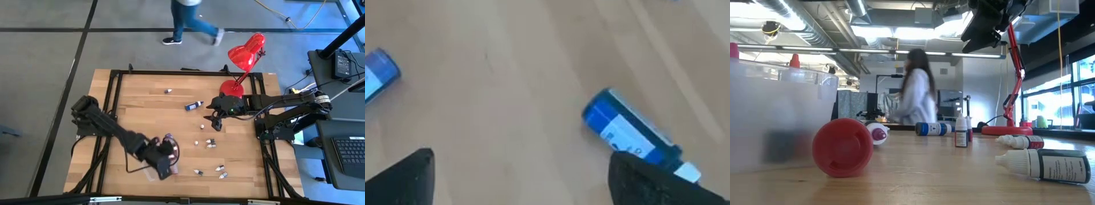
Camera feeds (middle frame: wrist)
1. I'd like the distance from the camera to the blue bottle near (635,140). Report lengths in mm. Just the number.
297
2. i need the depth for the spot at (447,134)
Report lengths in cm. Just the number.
32.3
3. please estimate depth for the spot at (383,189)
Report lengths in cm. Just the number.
7.7
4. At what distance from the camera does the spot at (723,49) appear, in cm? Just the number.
38.1
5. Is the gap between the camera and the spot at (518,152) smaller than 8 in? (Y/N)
N
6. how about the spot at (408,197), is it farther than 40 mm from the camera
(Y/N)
Y
